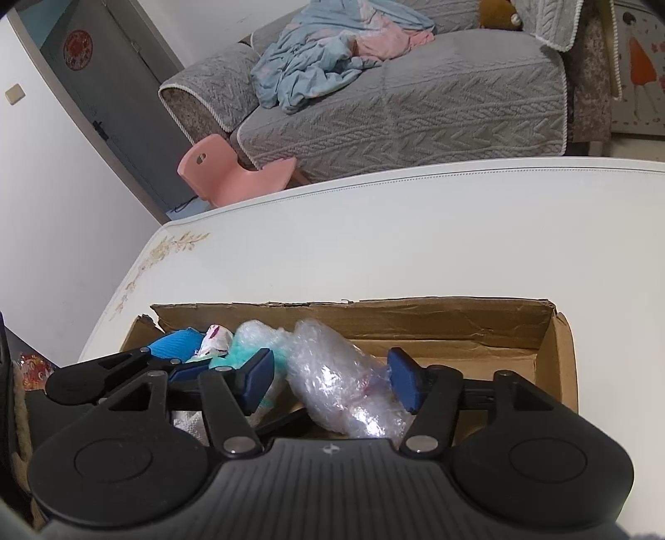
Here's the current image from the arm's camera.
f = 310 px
the grey sofa at (416, 103) depth estimate	77.6 centimetres
closer to viewer the surface at (300, 182) vs the surface at (146, 444)	the surface at (146, 444)
measured distance the grey sofa at (416, 103) to the pink chair at (233, 174)	70.2 centimetres
farther item, the surface at (365, 254) vs the pink chair at (233, 174)	the pink chair at (233, 174)
range offset the surface at (319, 208) behind the surface at (544, 248)	14.3 centimetres
nearest to cam (the surface at (103, 201)|the surface at (110, 121))	the surface at (103, 201)
line length the surface at (319, 208) to the surface at (365, 254)	9.6 centimetres
